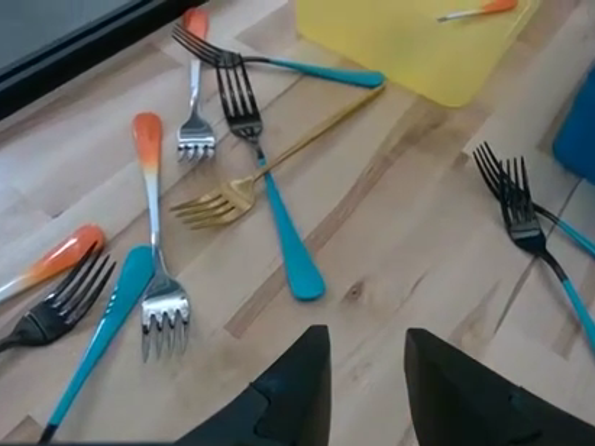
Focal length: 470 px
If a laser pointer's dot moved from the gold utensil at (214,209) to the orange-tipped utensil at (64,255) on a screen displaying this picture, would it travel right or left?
left

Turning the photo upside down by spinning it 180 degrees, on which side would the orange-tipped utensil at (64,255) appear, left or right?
right

